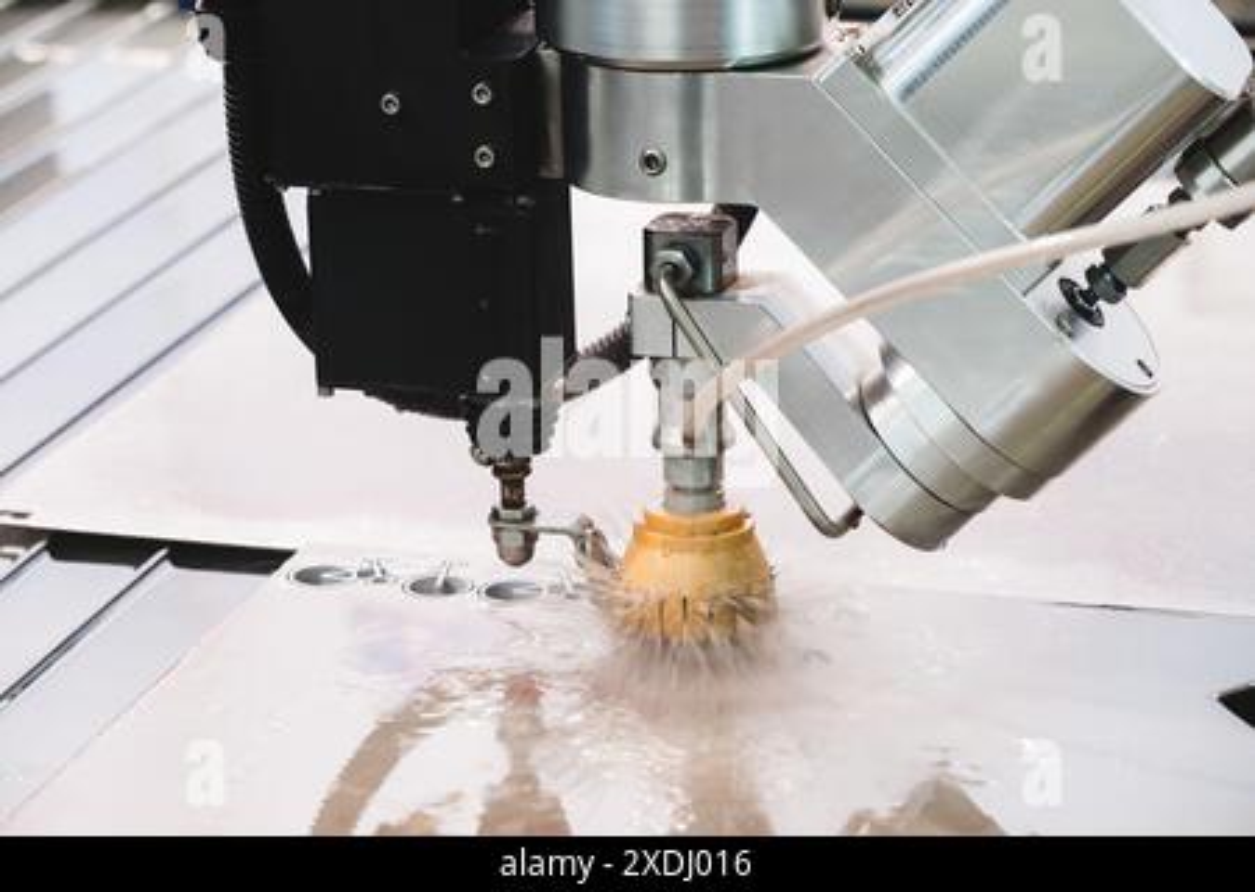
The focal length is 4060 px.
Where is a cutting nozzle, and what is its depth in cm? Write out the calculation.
Location: (695, 581)
Edge pixels: (617, 592), (771, 570)
Apparent size = √((771 − 617)² + (592 − 570)²) = 156 px
Physical size ≈ 7.0 cm
Depth = focal length × physical size / apparent size = 4060 × 7.0 / 156 = 182.2 cm
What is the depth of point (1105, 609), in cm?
194.1
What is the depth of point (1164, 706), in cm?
182.5
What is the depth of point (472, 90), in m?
1.756
